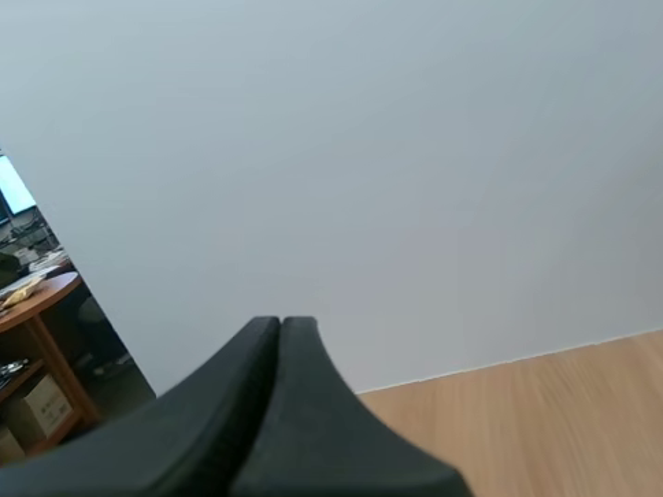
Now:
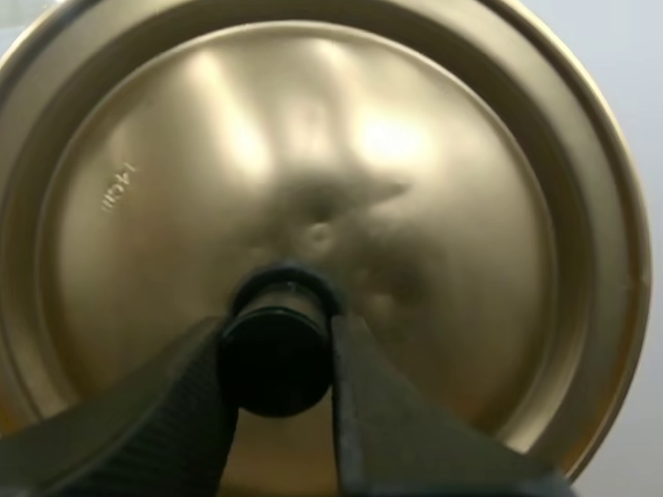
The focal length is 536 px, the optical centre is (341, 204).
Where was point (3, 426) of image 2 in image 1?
out of view
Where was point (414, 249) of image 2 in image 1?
out of view
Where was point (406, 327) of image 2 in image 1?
out of view
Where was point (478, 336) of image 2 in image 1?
out of view
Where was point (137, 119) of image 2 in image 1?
out of view
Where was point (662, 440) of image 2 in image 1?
out of view
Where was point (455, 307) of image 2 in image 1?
out of view
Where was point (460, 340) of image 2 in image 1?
out of view
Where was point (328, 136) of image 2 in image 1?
out of view
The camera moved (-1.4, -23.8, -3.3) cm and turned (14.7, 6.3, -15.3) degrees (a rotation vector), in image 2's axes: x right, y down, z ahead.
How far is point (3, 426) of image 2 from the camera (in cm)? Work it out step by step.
In image 1: out of view, so can't triangulate
Estimated depth: about 14.2 cm
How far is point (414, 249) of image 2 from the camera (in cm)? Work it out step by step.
In image 1: out of view, so can't triangulate
Estimated depth: about 14.7 cm
